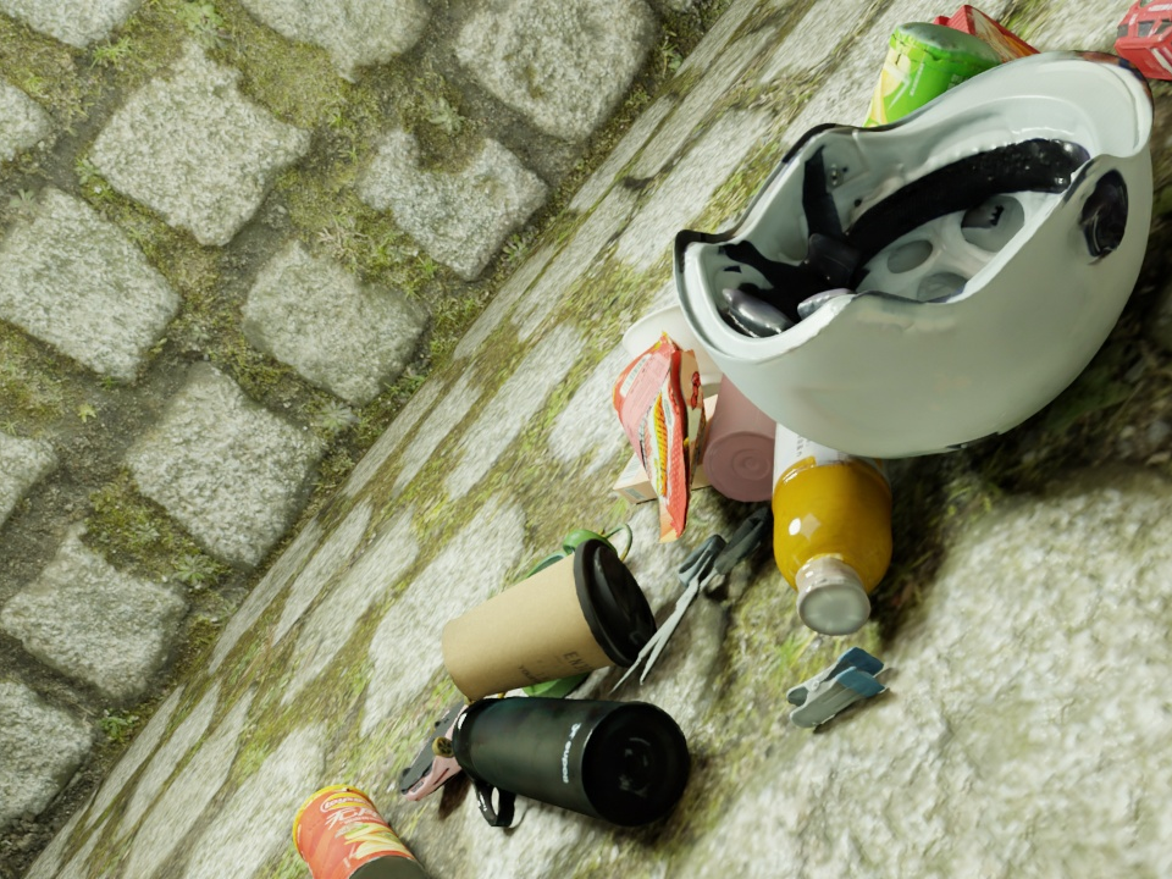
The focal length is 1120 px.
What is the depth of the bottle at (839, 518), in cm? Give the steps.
Opposite edges: (831, 449), (829, 635)
Real size across the view ≈ 10.7 cm
Apparent size = √((831 - 829)² + (635 - 449)²) = 186 px
Distance from the camera = focal length · real size / apparent size = 1120 · 10.7 / 186 = 64.4 cm
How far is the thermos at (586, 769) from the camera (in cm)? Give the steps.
Opposite edges: (453, 751), (691, 763)
Real size across the view ≈ 15.4 cm
Apparent size = √((691 - 453)² + (763 - 751)²) = 238 px
Distance from the camera = focal length · real size / apparent size = 1120 · 15.4 / 238 = 72.5 cm
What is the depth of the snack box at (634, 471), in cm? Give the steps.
Opposite edges: (612, 489), (715, 405)
Real size across the view ≈ 11.2 cm
Apparent size = √((715 - 612)² + (489 - 405)²) = 133 px
Distance from the camera = focal length · real size / apparent size = 1120 · 11.2 / 133 = 94.3 cm
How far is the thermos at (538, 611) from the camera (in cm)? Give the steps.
Opposite edges: (458, 689), (637, 583)
Real size across the view ≈ 14.6 cm
Apparent size = √((637 - 458)² + (689 - 583)²) = 208 px
Distance from the camera = focal length · real size / apparent size = 1120 · 14.6 / 208 = 78.6 cm
